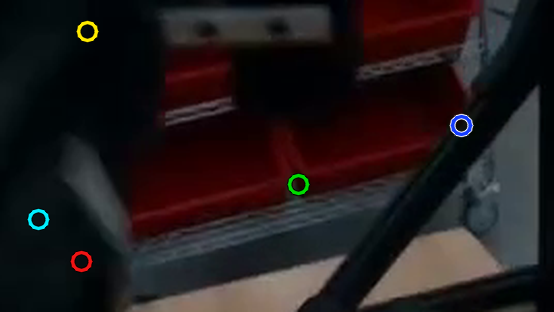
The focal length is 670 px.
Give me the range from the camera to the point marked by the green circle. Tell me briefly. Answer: Roughly 71.2 inches.
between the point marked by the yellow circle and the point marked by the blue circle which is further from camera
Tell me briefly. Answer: The farther one is the point marked by the blue circle.
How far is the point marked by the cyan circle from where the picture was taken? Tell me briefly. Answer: Somewhere near 6.1 inches.
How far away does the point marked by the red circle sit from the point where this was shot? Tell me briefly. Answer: 6.2 inches, roughly.
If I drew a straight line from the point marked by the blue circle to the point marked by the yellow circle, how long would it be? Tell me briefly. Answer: approx 11.4 inches
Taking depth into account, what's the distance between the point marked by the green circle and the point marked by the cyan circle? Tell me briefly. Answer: I get 65.3 inches.
